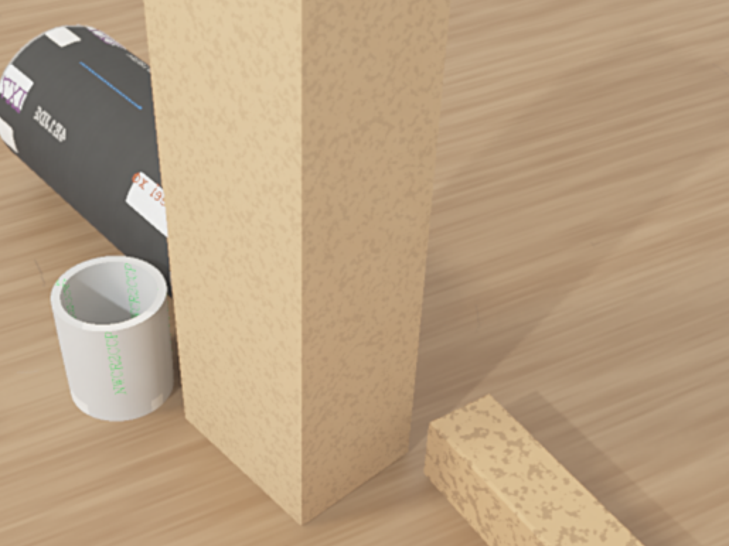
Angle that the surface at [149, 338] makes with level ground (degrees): 89
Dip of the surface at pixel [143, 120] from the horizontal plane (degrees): 14
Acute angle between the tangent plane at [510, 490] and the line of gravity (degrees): 89
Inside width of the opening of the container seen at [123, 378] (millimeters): 27
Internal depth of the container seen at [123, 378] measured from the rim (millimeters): 30
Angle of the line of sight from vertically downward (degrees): 50
